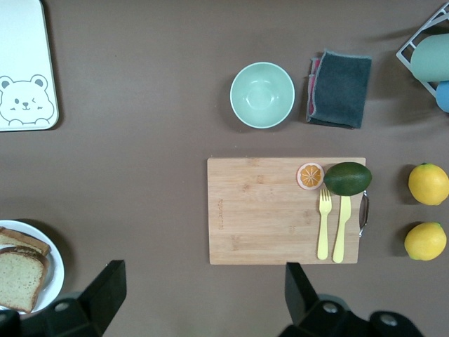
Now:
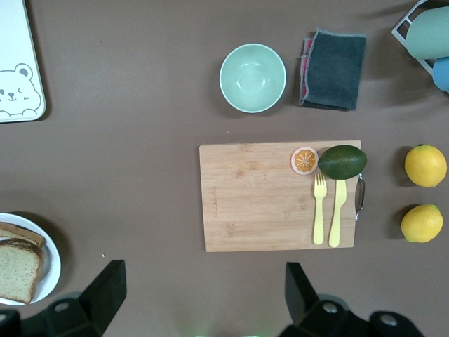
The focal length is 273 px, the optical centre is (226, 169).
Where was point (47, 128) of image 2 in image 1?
[58, 137]
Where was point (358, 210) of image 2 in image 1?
[362, 226]
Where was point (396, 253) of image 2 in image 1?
[399, 271]
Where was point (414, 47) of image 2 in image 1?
[418, 70]
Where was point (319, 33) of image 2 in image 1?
[327, 54]
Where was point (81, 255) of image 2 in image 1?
[84, 264]
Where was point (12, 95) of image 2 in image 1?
[26, 104]
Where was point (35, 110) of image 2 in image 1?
[48, 119]
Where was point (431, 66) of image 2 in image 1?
[434, 88]
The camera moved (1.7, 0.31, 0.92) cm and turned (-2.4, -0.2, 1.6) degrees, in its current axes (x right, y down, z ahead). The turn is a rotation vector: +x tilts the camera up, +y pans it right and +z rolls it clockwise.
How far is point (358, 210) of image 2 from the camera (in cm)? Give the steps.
Same point in image 1: (362, 226)
Lens distortion: small
Without the rotation = (362, 226) rotated by (2.4, 0.2, -1.6) degrees = (364, 210)
Parallax in x = 364 - 358 = 6 px, too small to triangulate
Estimated depth ≈ 58.3 cm
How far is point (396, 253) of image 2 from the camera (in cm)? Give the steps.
Same point in image 1: (399, 271)
Lens distortion: small
Without the rotation = (399, 271) rotated by (2.4, 0.2, -1.6) degrees = (400, 254)
Parallax in x = 400 - 396 = 4 px, too small to triangulate
Estimated depth ≈ 61.0 cm
